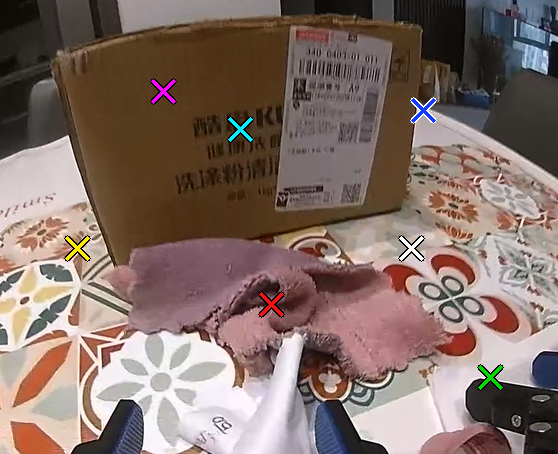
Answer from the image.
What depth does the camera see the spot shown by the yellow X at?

Approx. 0.273 m

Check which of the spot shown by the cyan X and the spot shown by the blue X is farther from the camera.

The spot shown by the blue X

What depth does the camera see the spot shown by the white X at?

Approx. 0.268 m

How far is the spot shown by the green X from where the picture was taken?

Approx. 0.172 m

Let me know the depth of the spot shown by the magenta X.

Approx. 0.195 m

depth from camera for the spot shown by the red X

Approx. 0.180 m

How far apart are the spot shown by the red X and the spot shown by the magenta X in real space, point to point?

Approx. 0.127 m

